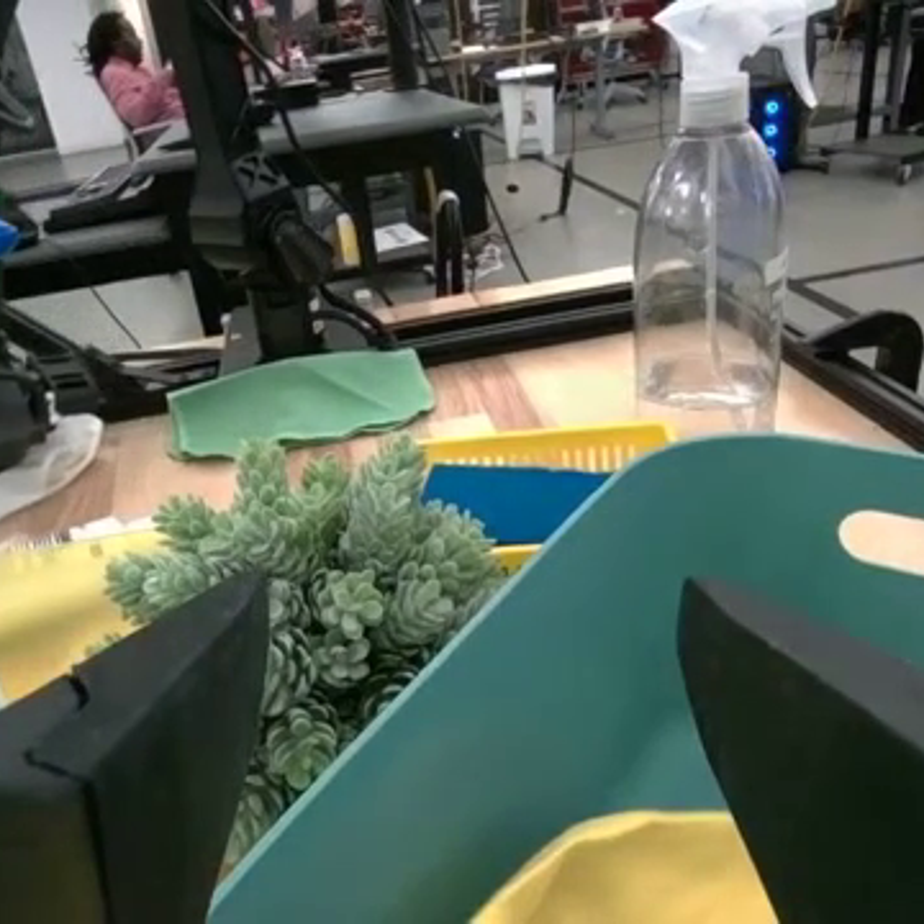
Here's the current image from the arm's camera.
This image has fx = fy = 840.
1. I'd like to know the distance between the teal basket at (532, 740) and the yellow cloth at (640, 868). Give it in centimeters. Digits only.
4.6
2. I'd like to know the distance between the small yellow bin at (571, 447) and the green cloth at (314, 399). Give it in centimeters. Digits only.
25.6
3. From end to end, how long is the green cloth at (314, 399) in centimeters? Digits only.
19.8
